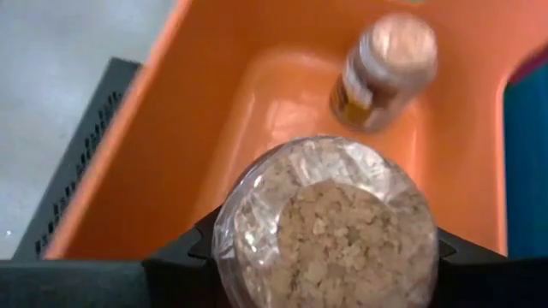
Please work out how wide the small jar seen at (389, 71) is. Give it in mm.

41 millimetres

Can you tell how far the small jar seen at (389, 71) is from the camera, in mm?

136 millimetres

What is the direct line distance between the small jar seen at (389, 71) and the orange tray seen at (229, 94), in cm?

9.1 centimetres

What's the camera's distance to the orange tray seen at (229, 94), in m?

0.169 metres

